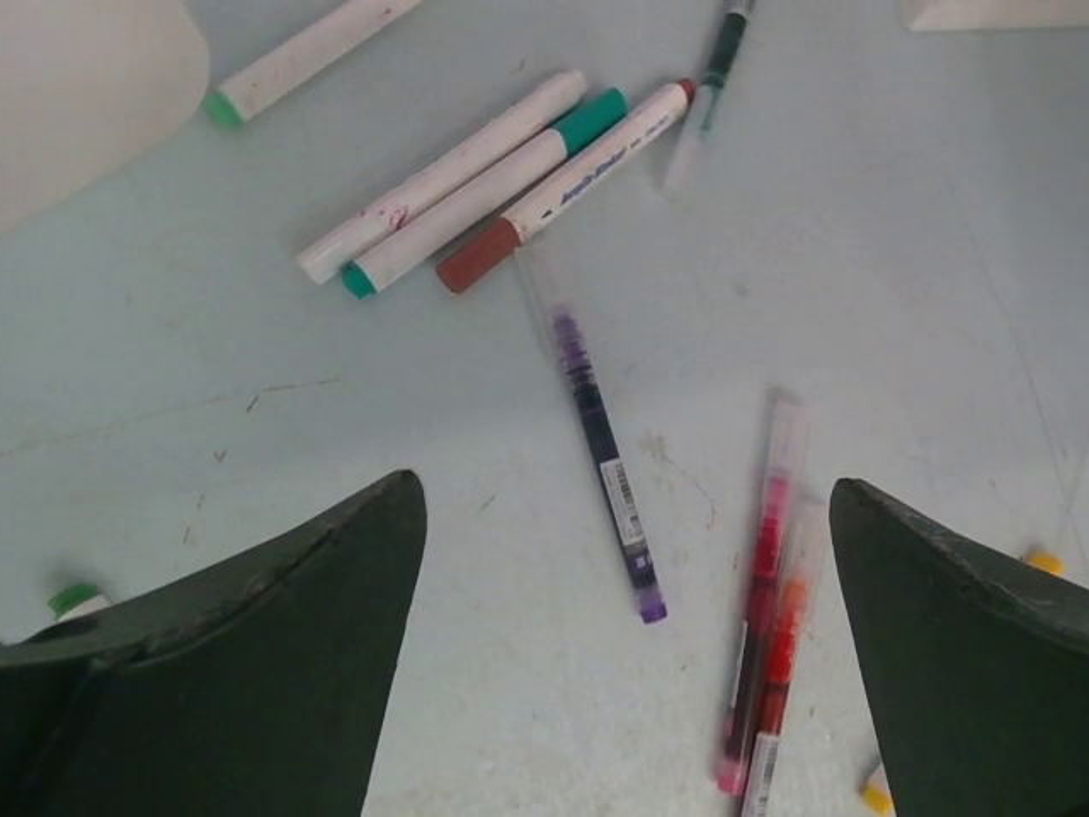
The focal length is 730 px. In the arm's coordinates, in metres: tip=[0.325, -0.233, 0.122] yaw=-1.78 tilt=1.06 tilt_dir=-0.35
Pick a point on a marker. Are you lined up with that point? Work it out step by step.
Marker: pixel (650, 119)
Where the gripper would land if lowered straight down: (550, 511)
Offset right in the image ~ 0.035 m
Offset up in the image ~ 0.145 m
Image right, in the arm's axes = (cos(yaw), sin(yaw)) = (cos(-1.78), sin(-1.78)) = (-0.208, -0.978)
Image up, in the arm's axes = (-sin(yaw), cos(yaw)) = (0.978, -0.208)
Move = offset right * image right + offset up * image up = 0.035 * (-0.208, -0.978) + 0.145 * (0.978, -0.208) = (0.135, -0.064) m
Target = tip + move = (0.325, -0.233) + (0.135, -0.064) = (0.460, -0.297) m
Length of the move = sqrt(0.135**2 + (-0.064)**2) = 0.149 m
Lined up (within 0.02 m)? 0.149 >= 0.02, so no
